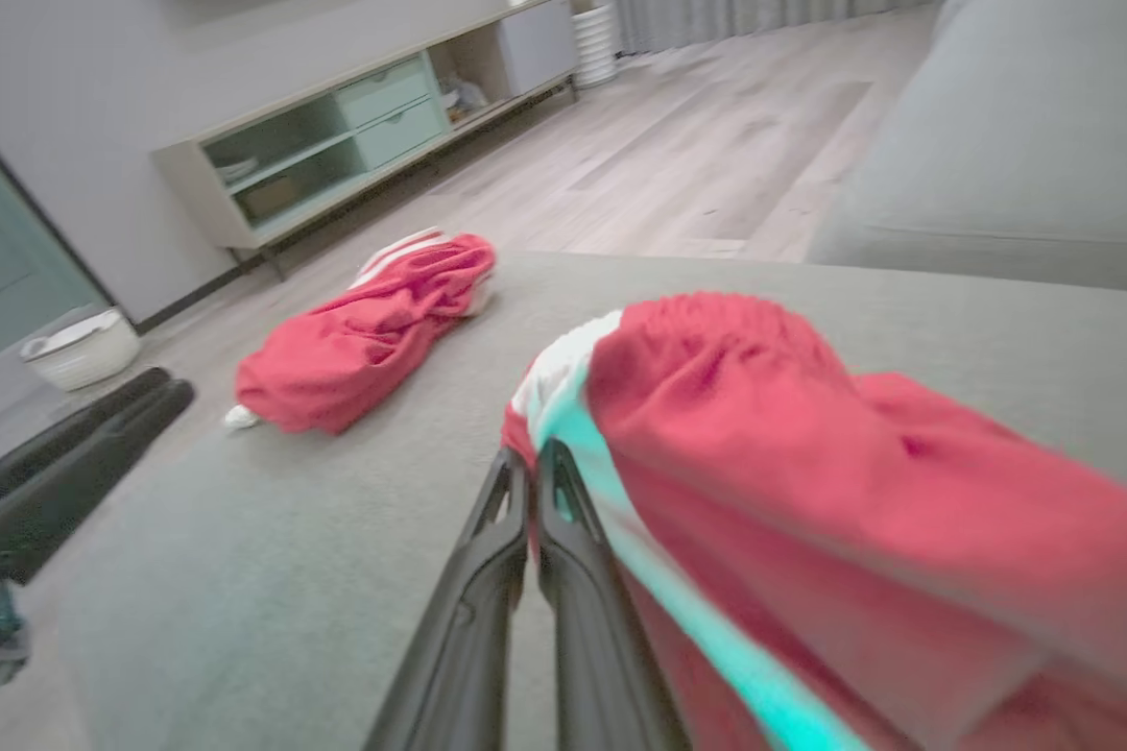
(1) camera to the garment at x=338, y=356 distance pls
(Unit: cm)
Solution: 34.1 cm from the camera.
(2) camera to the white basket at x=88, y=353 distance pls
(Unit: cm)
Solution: 168.6 cm from the camera.
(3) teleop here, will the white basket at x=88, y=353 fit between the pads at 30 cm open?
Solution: Yes
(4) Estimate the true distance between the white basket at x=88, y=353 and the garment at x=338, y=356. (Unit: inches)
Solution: Looks like 75.2 in.
